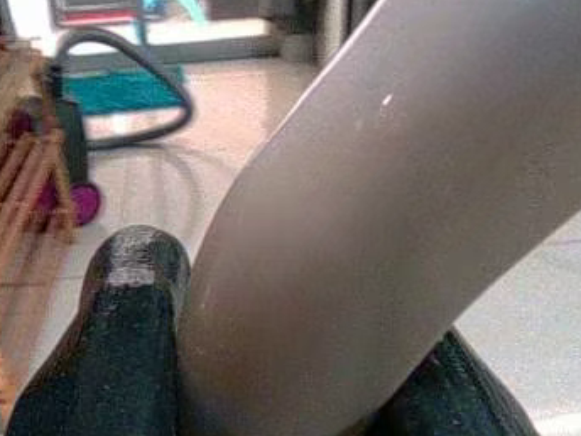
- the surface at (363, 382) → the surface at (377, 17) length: 32 mm
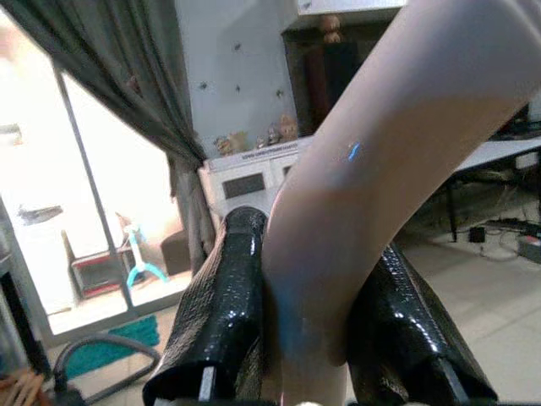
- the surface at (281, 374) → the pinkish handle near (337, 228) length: 35 mm
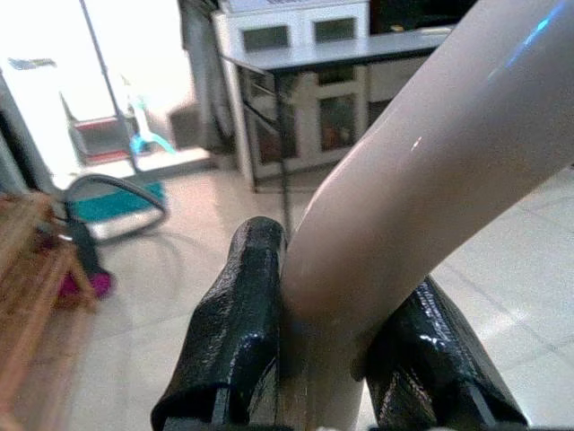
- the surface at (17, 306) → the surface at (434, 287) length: 1084 mm
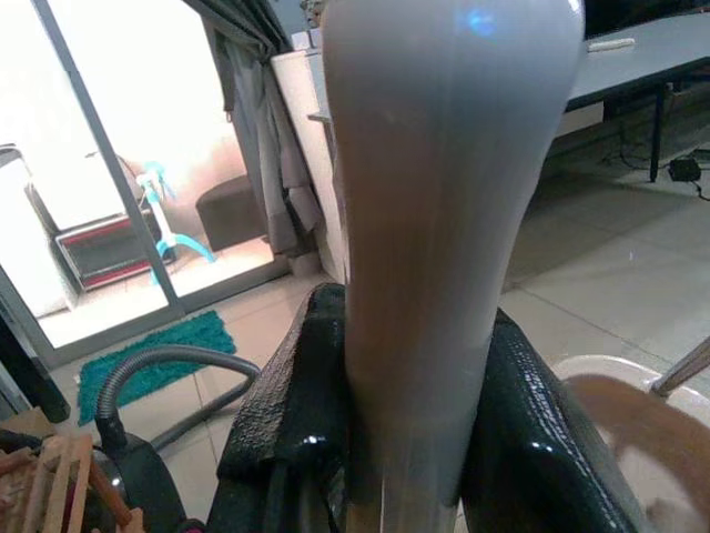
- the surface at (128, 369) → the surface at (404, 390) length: 936 mm
